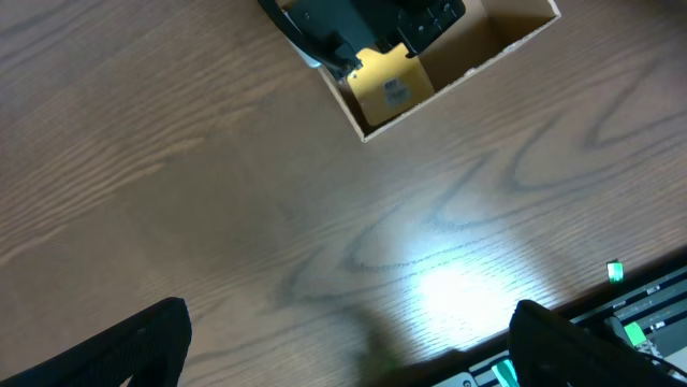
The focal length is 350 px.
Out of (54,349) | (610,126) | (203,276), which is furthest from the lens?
(54,349)

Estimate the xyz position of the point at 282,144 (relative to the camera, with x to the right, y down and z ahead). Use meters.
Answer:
(-0.075, -0.058, 0.411)

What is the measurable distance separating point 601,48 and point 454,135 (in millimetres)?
178

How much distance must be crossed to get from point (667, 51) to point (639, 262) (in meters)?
0.23

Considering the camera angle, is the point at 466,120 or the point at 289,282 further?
the point at 289,282

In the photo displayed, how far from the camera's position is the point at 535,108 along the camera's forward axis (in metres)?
0.38

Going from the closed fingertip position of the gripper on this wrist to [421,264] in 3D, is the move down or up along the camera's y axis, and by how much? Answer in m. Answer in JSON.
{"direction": "down", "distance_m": 0.050}

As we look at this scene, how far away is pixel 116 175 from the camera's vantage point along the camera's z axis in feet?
1.42

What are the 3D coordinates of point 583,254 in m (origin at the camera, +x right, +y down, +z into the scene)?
(0.273, 0.069, 0.397)

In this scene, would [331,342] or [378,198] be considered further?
[331,342]

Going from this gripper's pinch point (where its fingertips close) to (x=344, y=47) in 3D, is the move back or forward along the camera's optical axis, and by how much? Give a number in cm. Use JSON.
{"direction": "forward", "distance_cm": 15.0}

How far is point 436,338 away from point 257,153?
1.022ft

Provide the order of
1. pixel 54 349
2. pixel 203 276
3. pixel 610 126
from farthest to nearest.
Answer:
pixel 54 349 > pixel 203 276 > pixel 610 126

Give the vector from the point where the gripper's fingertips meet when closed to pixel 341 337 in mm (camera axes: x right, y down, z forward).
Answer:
(-4, 144, 339)

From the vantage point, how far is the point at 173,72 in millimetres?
411

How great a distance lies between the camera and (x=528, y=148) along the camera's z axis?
389 millimetres

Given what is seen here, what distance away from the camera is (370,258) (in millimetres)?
419

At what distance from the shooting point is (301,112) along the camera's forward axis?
40.5cm

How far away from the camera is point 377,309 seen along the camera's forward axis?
42.6 cm

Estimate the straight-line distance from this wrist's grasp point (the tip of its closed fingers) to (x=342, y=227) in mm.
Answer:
323

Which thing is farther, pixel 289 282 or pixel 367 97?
pixel 289 282

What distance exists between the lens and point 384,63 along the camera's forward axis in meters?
0.38

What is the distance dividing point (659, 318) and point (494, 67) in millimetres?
331

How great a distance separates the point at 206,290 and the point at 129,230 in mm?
125

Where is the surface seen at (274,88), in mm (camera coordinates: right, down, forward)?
(-83, -122, 404)

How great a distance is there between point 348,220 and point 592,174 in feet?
0.92

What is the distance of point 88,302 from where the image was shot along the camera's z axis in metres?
0.46
